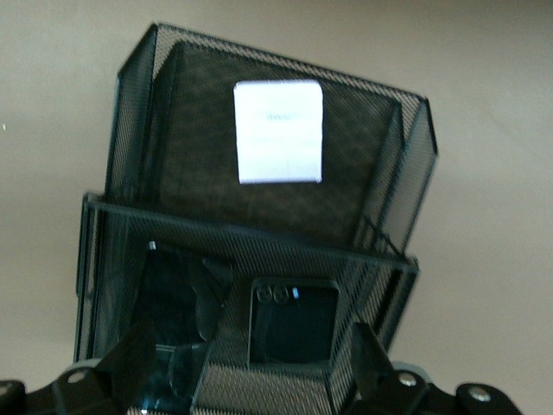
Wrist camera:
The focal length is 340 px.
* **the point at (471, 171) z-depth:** 0.394 m
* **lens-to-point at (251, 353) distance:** 0.277 m
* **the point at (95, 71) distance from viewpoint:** 0.341 m
